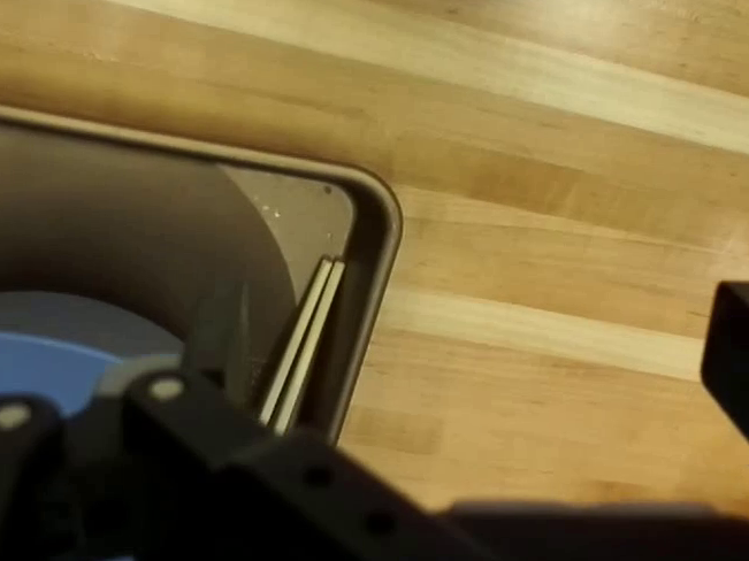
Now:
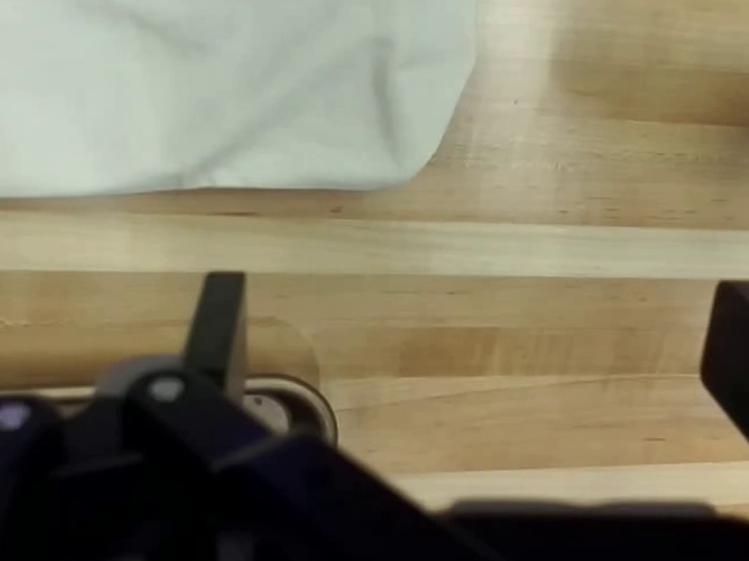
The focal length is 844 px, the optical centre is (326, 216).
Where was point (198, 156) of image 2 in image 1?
out of view
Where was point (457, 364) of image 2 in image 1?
[530, 198]
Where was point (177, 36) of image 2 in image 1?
out of view
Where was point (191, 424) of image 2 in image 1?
on the gripper
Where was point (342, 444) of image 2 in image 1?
[398, 250]
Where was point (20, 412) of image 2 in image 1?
on the gripper
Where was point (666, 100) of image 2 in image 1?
out of view
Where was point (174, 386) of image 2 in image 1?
on the gripper
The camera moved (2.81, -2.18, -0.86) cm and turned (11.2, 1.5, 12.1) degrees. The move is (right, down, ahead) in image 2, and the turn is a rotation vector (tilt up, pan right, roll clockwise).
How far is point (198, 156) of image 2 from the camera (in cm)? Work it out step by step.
In image 1: out of view, so can't triangulate
Depth ≈ 34.7 cm
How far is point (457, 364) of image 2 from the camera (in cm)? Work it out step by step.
In image 1: (530, 198)
Lens distortion: small
Corrected for the turn = (530, 198) rotated by (-11.2, -1.5, -12.1) degrees = (518, 322)
Disparity in x = 518 − 457 = 61 px
Pixels from centre = 518 − 326 = 192 px
Depth = (focal length × move right − pixels from centre × move ahead) / disparity = (844 × 2.81 − 192 × (-0.86)) / 61 = (2371.64 − (-165.12)) / 61 = 2536.76 / 61 = 41.6 cm
